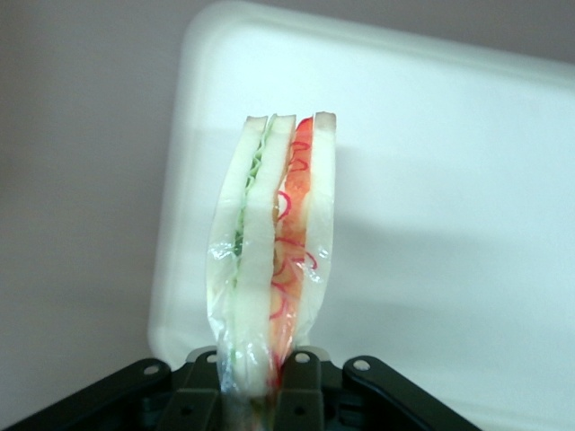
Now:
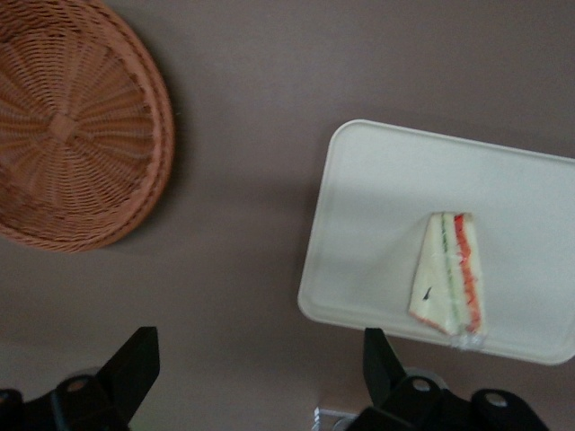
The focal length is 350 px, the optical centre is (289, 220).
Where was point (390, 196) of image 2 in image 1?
hidden
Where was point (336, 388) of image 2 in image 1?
out of view
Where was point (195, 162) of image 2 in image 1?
out of view
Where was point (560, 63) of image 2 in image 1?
out of view
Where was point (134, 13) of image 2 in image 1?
out of view
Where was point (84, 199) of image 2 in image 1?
out of view
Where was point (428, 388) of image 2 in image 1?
on the gripper
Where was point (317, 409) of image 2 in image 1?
out of view
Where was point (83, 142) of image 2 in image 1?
out of view
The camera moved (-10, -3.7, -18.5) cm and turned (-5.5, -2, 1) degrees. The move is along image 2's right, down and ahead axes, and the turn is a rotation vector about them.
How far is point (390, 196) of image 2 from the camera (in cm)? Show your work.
Match in image 1: hidden, so can't triangulate
Estimated depth ~ 42.0 cm
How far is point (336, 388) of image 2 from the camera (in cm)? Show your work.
Match in image 1: out of view, so can't triangulate
Estimated depth ~ 50.7 cm
